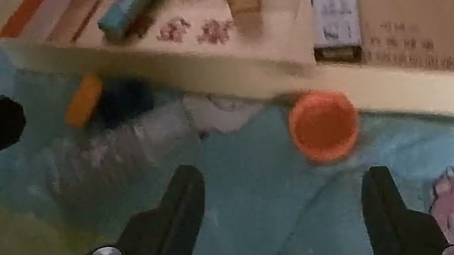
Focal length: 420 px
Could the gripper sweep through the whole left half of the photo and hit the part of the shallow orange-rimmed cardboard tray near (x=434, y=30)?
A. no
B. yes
A. no
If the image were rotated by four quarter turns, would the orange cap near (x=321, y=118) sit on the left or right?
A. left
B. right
B. right
